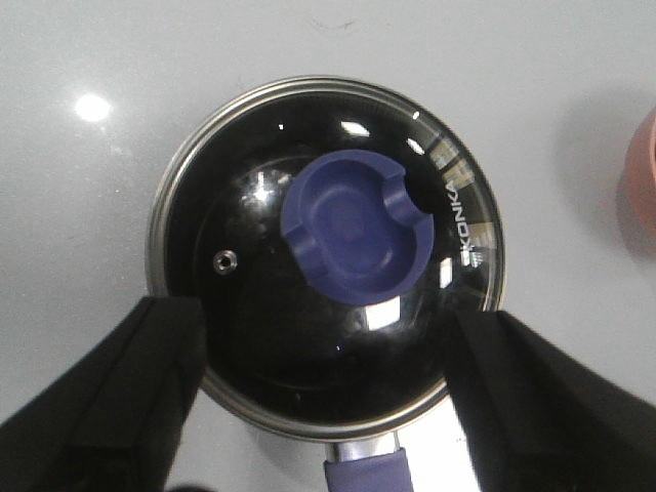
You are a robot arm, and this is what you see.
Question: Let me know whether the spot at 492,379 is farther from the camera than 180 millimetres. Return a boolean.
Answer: False

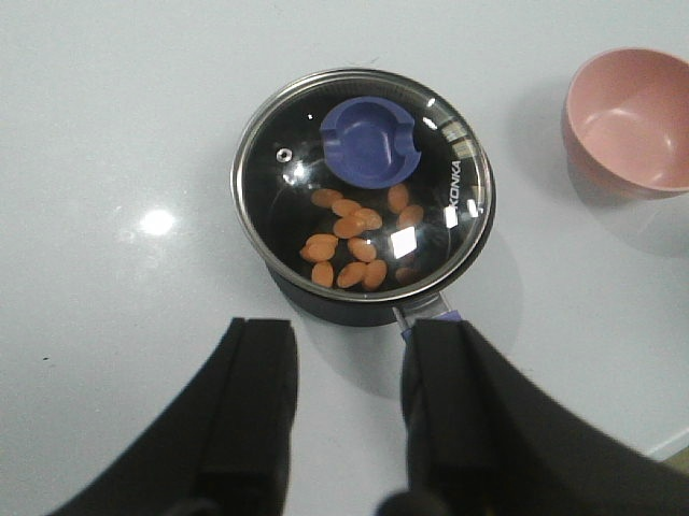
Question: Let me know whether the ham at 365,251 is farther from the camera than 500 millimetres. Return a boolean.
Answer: False

